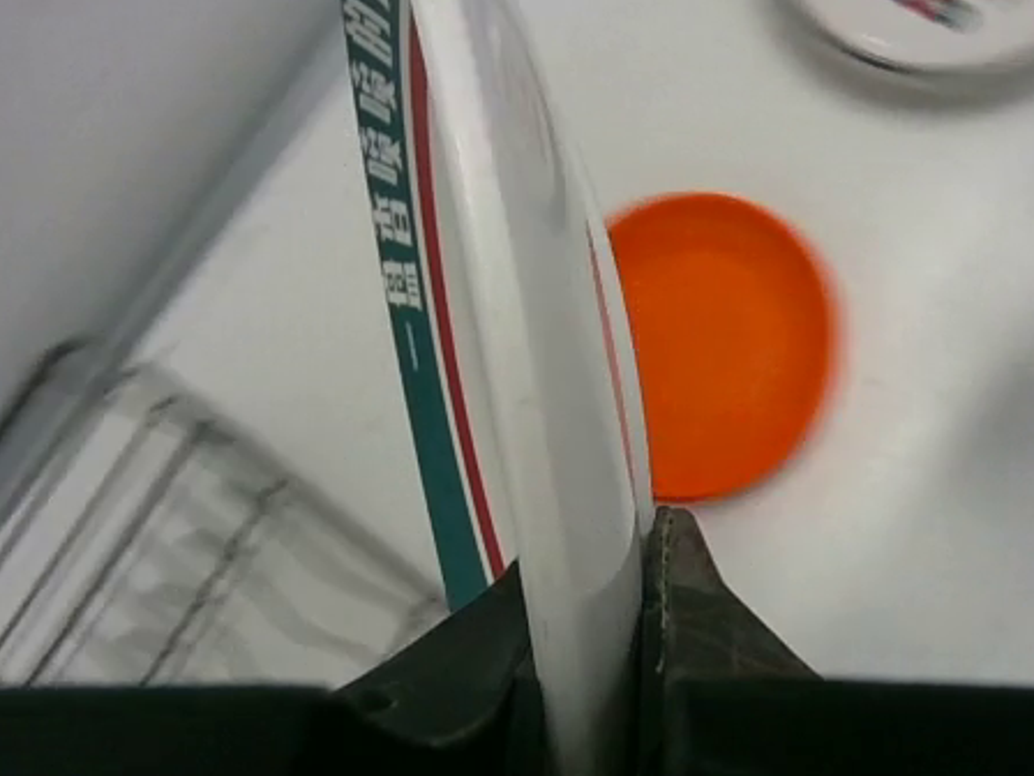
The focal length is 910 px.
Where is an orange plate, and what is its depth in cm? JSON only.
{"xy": [728, 306], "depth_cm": 44.9}
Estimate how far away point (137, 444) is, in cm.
52.4
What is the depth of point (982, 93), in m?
0.449
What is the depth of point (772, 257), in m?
0.439
